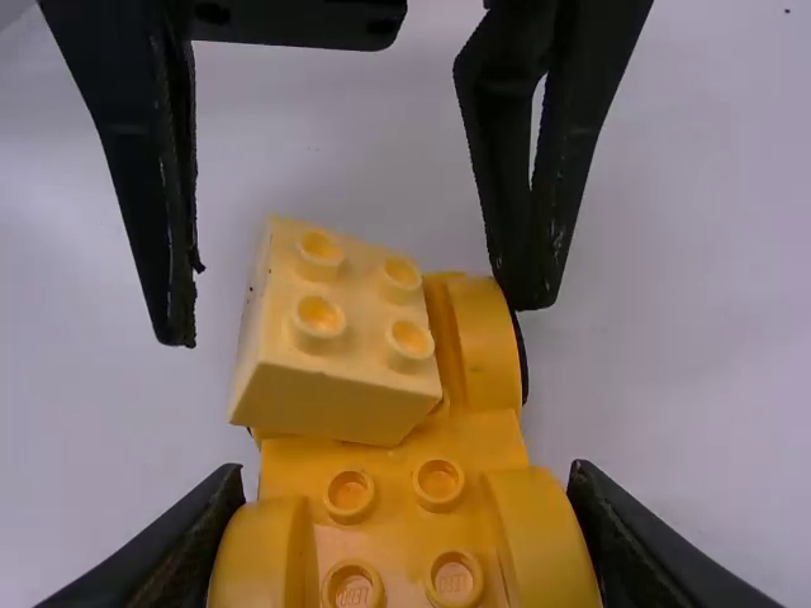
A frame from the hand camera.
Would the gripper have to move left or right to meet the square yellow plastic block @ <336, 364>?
left
